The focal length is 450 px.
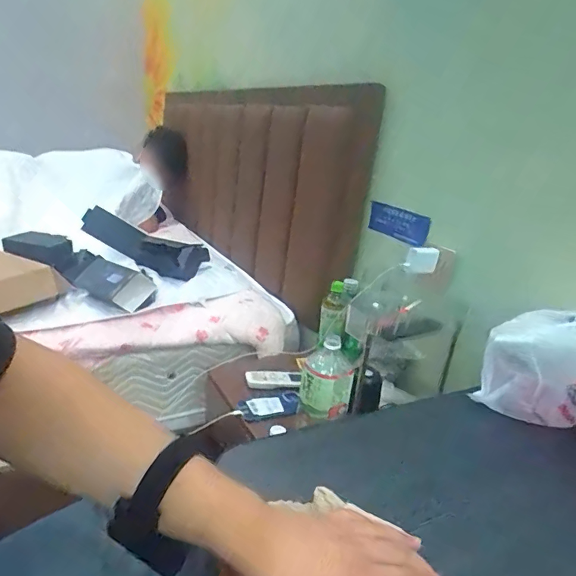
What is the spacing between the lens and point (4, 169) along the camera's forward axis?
176.2 centimetres

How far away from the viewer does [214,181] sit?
187.0 cm

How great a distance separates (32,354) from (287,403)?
0.636m

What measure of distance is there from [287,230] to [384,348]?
612 mm

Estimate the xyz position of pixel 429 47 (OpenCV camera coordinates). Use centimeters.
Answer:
(19.3, -32.8, 65.0)

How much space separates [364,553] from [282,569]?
0.072 metres

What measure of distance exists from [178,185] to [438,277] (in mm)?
1470

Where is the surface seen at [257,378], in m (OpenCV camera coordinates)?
(-0.068, 0.203, 1.006)

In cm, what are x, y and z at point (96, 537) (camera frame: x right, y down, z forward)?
(-20.7, 26.8, 46.5)

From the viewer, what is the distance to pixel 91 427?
0.356m

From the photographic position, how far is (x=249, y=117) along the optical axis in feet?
5.469

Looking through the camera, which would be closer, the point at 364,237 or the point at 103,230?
the point at 364,237

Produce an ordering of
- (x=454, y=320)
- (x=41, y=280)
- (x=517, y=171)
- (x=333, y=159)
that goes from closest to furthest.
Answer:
(x=517, y=171) → (x=454, y=320) → (x=41, y=280) → (x=333, y=159)

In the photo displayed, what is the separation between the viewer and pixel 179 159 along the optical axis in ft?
6.932

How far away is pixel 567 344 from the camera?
0.598 m

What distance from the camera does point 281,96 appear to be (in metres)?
1.459

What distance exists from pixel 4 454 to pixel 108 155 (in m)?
1.870

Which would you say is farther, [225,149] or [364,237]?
[225,149]

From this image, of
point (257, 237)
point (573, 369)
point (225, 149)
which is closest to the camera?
point (573, 369)

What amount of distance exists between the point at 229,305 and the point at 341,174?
0.463 meters

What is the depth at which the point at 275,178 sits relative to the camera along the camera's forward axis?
4.987 ft

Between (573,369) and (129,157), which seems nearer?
(573,369)

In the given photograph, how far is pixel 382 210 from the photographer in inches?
43.94
